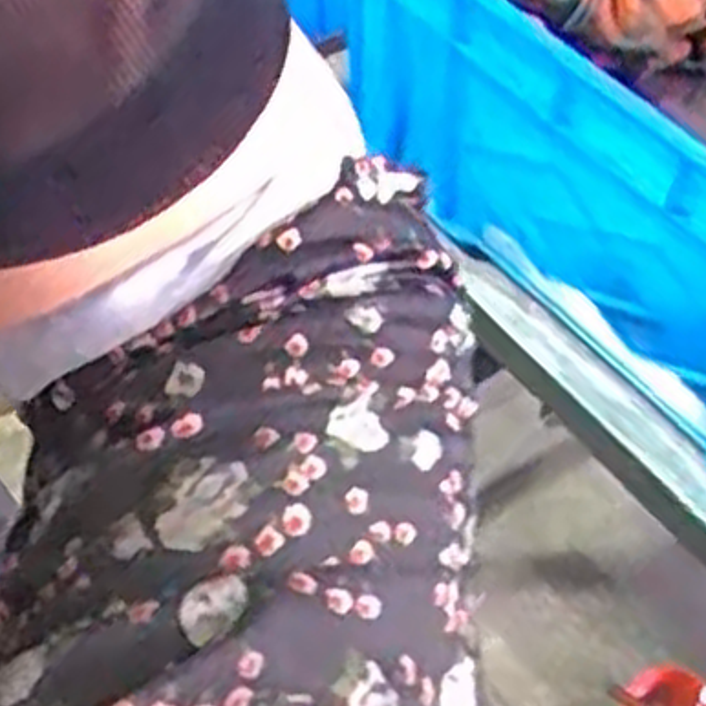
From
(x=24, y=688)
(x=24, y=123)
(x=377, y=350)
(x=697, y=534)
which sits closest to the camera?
(x=24, y=688)

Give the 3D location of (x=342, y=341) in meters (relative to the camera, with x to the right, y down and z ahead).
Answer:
(-0.002, -0.002, 0.245)

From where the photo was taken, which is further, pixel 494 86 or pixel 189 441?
pixel 494 86

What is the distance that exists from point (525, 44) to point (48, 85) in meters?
0.41

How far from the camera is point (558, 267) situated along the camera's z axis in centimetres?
64.7

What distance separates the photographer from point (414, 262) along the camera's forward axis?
26.0 centimetres

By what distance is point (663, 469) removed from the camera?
24.81 inches

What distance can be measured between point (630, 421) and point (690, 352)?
66mm

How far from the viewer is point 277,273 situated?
251 millimetres

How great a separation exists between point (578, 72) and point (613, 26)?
0.415 feet

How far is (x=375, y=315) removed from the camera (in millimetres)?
249

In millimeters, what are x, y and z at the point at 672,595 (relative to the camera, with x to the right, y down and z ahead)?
(312, 237, 1237)

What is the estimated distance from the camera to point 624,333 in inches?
24.78

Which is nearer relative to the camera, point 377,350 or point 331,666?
point 331,666

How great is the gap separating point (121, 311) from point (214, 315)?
0.02 metres

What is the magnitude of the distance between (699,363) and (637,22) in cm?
20.5

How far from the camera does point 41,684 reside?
0.19 m

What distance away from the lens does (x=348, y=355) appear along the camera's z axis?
0.24 meters

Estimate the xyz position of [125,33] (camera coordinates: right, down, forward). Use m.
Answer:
(-0.040, -0.056, 0.224)

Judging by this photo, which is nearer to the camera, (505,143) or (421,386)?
(421,386)

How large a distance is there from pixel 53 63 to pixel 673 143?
36.1cm

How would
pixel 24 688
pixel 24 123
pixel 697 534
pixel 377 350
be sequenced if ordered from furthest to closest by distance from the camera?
1. pixel 697 534
2. pixel 377 350
3. pixel 24 123
4. pixel 24 688

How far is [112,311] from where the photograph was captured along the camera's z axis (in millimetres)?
254
